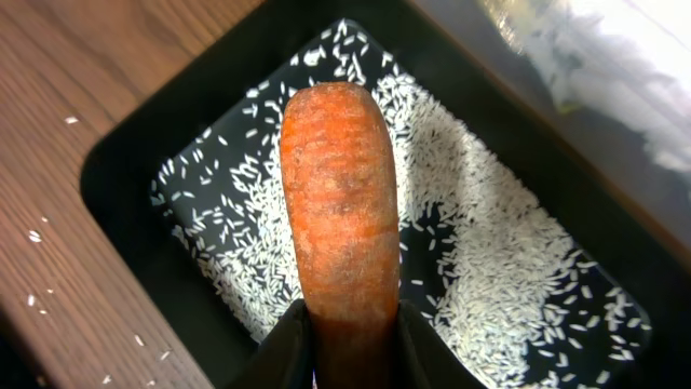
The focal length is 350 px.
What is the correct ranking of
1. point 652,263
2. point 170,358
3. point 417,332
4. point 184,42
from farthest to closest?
point 184,42
point 170,358
point 652,263
point 417,332

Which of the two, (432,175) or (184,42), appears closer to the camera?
(432,175)

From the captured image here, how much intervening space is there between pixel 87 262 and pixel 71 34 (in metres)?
0.153

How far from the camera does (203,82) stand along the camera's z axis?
7.44 inches

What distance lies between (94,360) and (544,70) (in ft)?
0.982

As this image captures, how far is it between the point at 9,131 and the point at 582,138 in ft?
1.148

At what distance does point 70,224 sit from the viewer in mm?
214

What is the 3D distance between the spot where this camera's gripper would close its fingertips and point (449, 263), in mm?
109

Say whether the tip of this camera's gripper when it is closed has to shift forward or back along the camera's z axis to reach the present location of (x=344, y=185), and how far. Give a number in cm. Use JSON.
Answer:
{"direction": "back", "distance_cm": 2.1}

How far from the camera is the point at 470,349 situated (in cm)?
18.2

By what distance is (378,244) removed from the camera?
78 millimetres

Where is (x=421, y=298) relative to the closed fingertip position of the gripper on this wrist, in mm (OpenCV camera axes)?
(40, 22, 93)

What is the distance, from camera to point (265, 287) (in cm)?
19.5

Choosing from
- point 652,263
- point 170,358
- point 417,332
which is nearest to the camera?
point 417,332

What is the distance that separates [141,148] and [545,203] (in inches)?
8.71

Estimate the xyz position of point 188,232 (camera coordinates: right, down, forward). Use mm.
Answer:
(-93, 22, 204)

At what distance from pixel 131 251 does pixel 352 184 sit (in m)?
0.149

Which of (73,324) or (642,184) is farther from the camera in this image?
(73,324)

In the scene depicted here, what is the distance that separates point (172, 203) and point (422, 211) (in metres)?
0.146

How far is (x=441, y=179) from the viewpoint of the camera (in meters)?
0.196

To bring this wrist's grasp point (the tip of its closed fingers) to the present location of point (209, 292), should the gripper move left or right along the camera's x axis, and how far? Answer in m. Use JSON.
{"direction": "left", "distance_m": 0.076}

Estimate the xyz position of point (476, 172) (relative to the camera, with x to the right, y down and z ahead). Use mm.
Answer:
(71, -13, 195)

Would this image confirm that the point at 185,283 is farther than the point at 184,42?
No

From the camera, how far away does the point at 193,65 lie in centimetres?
17.8

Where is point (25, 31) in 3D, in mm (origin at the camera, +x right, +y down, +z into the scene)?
(-220, -111, 237)

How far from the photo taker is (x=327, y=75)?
21.1 centimetres

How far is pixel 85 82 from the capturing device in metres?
0.227
